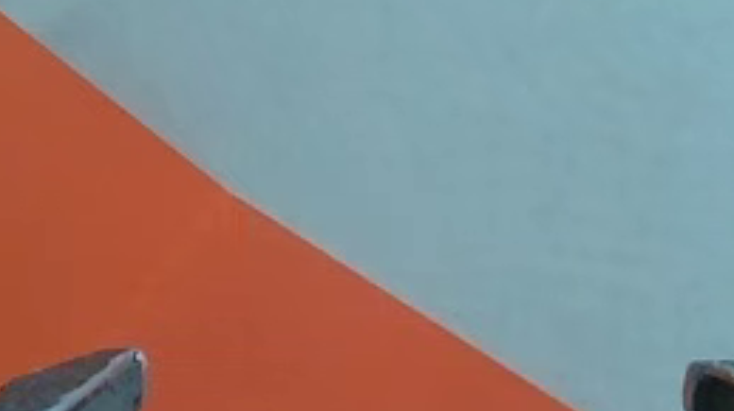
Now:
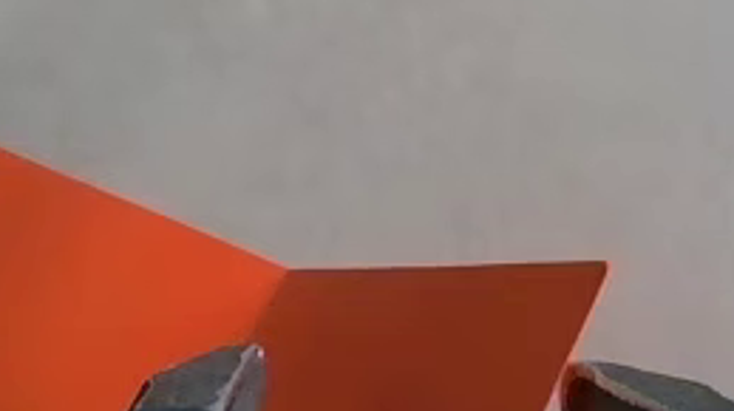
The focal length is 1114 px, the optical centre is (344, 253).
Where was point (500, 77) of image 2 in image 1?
[25, 4]
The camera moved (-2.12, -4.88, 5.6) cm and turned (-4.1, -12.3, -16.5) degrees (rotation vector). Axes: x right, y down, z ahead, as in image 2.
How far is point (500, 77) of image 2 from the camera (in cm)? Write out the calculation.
Same point in image 1: (25, 4)
Lens distortion: small
Without the rotation = (25, 4) rotated by (4.1, 12.3, 16.5) degrees = (359, -118)
Shift in y = -118 - 77 = -195 px
Pixels from centre = -118 - 253 = -371 px
Depth = (focal length * move down - pixels from centre * move ahead) / shift = (1114 * (-4.88) - (-371) * 5.6) / (-195) = (-5436.32 - (-2077.6)) / (-195) = -3358.72 / (-195) = 17.2 cm
